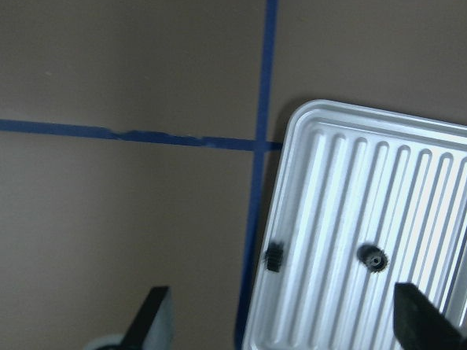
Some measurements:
[INFO] end effector to the flat gear @ 371,258 axial (millimetres): 168
[INFO] the edge gear @ 274,256 along-axis distance ahead of gripper (millimetres): 156
[INFO] the flat gear @ 371,258 L-R distance from jaws (millimetres; count right as positive): 95
